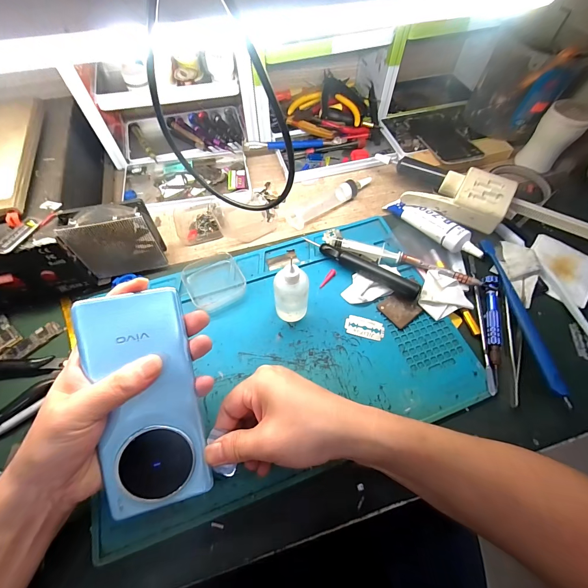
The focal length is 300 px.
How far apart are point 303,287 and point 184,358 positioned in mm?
123

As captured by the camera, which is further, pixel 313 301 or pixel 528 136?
pixel 528 136

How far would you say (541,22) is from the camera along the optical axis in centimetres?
42.4

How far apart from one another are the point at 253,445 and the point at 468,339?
252 mm

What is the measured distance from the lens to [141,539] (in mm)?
240

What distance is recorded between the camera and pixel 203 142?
1.534ft

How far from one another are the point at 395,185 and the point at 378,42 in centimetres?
19.0

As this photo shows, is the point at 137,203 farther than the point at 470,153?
No

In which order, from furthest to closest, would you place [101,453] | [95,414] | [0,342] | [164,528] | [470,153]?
[470,153] → [0,342] → [164,528] → [101,453] → [95,414]

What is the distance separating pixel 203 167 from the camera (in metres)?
0.461

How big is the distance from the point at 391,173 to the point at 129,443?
0.466 m

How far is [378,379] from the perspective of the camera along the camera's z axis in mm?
304

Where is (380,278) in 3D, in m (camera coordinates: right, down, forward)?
(0.100, -0.018, 0.344)

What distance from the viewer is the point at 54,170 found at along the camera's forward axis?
0.332 meters

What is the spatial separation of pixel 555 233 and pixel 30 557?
62.0cm

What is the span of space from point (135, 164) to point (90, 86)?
0.348 feet

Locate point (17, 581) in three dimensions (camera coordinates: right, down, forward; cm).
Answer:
(-18.6, 19.3, 20.1)

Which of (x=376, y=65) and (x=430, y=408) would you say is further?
(x=376, y=65)

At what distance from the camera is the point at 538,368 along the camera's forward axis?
0.975 feet

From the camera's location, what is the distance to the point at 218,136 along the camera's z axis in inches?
18.48

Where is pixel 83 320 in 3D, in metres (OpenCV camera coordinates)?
(-0.154, 0.019, 0.219)

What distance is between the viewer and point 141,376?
0.216 meters

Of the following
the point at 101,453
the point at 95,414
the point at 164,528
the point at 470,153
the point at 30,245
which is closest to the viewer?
the point at 95,414
